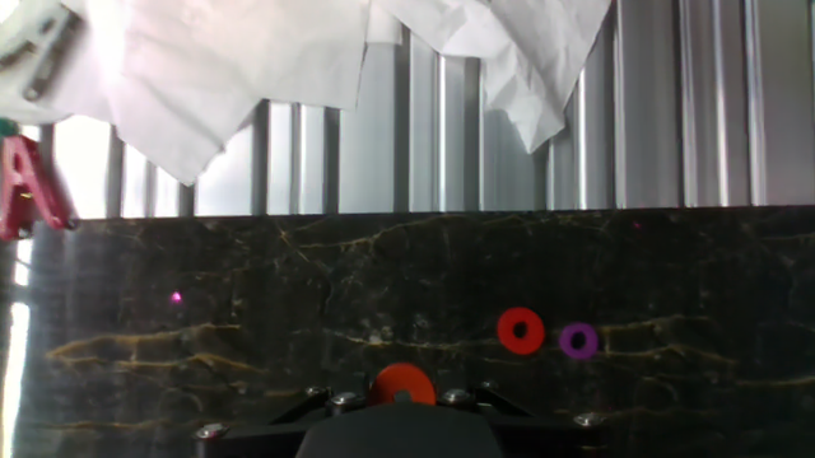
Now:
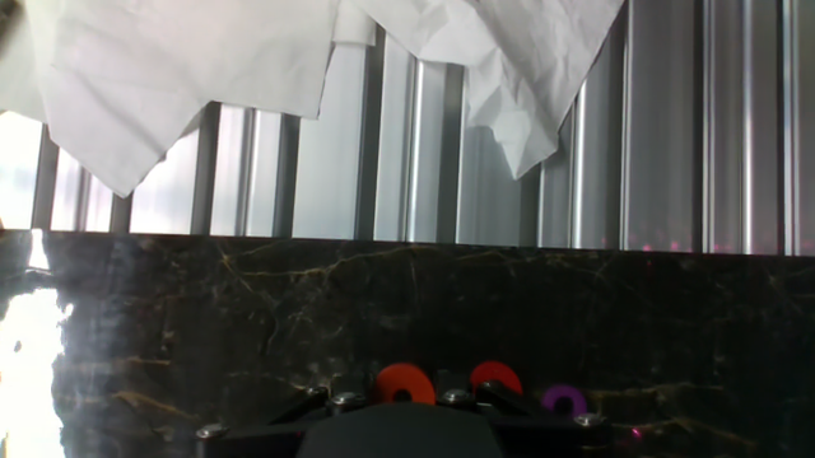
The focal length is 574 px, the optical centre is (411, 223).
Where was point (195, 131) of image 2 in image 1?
[249, 125]
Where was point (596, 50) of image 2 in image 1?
[592, 40]
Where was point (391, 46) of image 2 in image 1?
[416, 44]
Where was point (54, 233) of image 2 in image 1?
[126, 220]
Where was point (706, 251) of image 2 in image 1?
[689, 205]
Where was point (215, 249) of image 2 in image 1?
[274, 227]
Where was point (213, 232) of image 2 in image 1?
[270, 212]
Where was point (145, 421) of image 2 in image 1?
[222, 378]
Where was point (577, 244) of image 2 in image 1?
[583, 206]
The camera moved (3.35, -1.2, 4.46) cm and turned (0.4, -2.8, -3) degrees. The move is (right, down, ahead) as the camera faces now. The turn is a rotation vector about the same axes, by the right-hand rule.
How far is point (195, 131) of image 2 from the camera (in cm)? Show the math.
Same point in image 1: (249, 125)
Lens distortion: small
Without the rotation = (249, 125) rotated by (-0.4, 2.8, 3) degrees = (284, 123)
Parallax in x = 284 - 195 = 89 px
Pixels from centre = 284 - 411 = -127 px
Depth = (focal length * move right - pixels from centre * move ahead) / parallax = (574 * 3.35 - (-127) * 4.46) / 89 = (1922.9 - (-566.42)) / 89 = 2489.32 / 89 = 28.0 cm
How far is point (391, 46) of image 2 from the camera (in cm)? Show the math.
Same point in image 1: (416, 44)
Lens distortion: small
Without the rotation = (416, 44) rotated by (-0.4, 2.8, 3) degrees = (453, 49)
Parallax in x = 453 - 391 = 62 px
Pixels from centre = 453 - 411 = 42 px
Depth = (focal length * move right - pixels from centre * move ahead) / parallax = (574 * 3.35 - 42 * 4.46) / 62 = (1922.9 - 187.32) / 62 = 1735.58 / 62 = 28.0 cm
